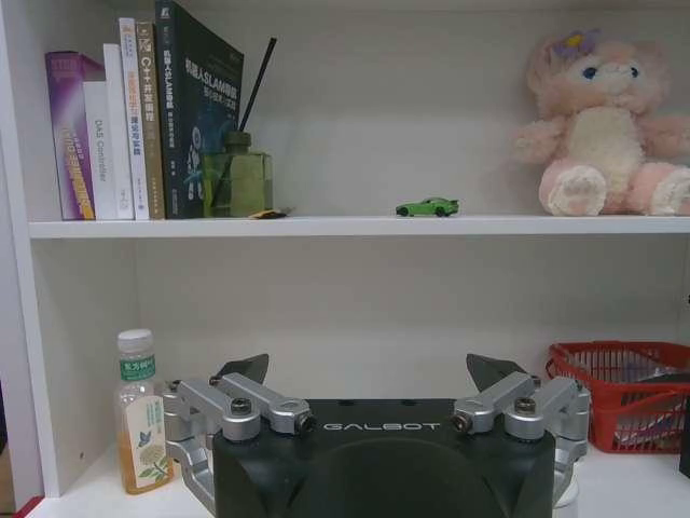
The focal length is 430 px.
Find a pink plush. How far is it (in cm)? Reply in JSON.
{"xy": [597, 134], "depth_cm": 58.2}
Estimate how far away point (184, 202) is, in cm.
53.6
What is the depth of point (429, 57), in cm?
68.2
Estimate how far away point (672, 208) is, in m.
0.508
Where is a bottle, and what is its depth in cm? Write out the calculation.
Pixel: (145, 464)
Opposite edges: (125, 331), (149, 489)
Size in the image = √((149 - 125)² + (489 - 331)²) = 160 px
Physical size ≈ 20.5 cm
Depth = focal length · physical size / size in the image = 430 · 20.5 / 160 = 55.1 cm
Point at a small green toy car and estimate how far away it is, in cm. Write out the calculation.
Pixel: (442, 207)
Opposite edges: (396, 207), (458, 207)
Size in the image = 458 - 396 = 62 px
Physical size ≈ 8.1 cm
Depth = focal length · physical size / size in the image = 430 · 8.1 / 62 = 56.2 cm
